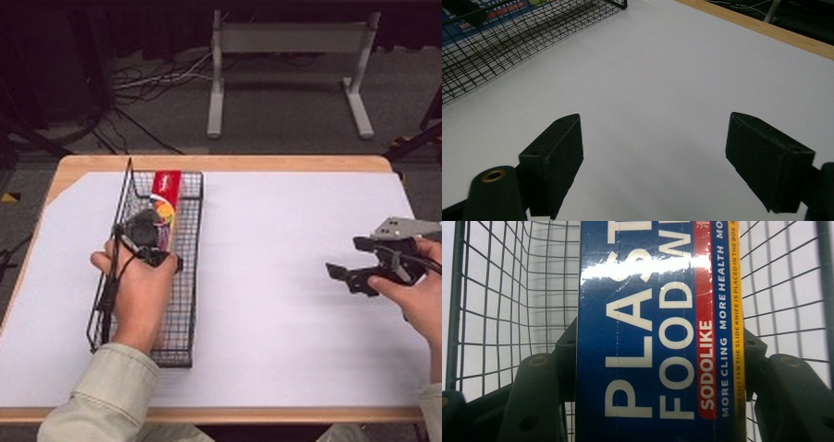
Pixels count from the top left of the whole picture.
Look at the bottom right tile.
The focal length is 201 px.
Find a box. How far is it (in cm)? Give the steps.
Location: (659, 332)
Edges: (578, 331), (743, 331)
Size in the image = 743 - 578 = 165 px
True size ≈ 5.8 cm
Depth = focal length · true size / size in the image = 201 · 5.8 / 165 = 7.1 cm
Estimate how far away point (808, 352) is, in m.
0.163
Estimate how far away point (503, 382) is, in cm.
14.4
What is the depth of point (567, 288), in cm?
15.1
